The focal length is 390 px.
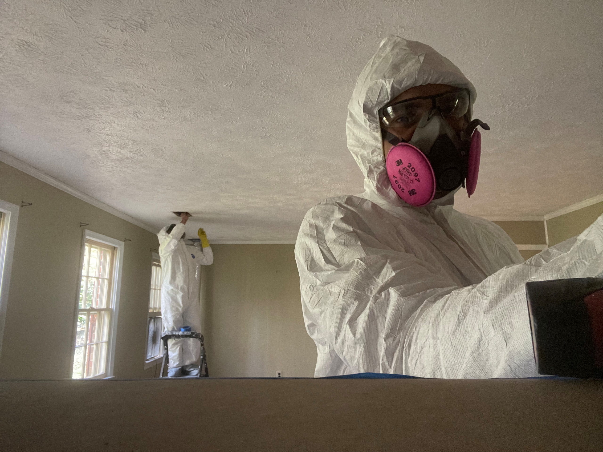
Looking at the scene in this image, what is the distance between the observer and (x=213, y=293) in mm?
7078

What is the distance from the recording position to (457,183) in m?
1.15

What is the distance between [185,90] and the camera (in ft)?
6.82

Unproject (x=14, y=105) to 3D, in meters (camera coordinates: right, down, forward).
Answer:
(-1.66, -0.70, 2.24)

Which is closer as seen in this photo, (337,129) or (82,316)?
(337,129)

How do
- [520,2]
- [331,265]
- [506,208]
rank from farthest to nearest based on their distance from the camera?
[506,208]
[520,2]
[331,265]

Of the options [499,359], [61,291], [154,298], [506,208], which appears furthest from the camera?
[154,298]

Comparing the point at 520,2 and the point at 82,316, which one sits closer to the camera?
the point at 520,2

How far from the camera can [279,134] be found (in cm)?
264

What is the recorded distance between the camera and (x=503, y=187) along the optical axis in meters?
3.90

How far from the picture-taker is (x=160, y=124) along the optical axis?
8.14ft

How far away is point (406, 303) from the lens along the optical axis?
63cm

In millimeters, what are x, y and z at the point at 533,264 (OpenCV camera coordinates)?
(283, 47, 474)

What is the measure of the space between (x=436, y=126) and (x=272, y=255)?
19.8 ft

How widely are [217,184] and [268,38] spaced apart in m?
2.24

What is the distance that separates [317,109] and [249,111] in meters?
0.41

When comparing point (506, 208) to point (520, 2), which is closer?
point (520, 2)

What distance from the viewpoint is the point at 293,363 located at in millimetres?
6793

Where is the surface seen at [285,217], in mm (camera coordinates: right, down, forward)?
(-209, -112, 5188)

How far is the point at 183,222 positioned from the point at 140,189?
950 mm

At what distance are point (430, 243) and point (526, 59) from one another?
1.38m

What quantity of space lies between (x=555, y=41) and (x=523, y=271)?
1745 millimetres

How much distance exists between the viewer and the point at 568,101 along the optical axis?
227cm
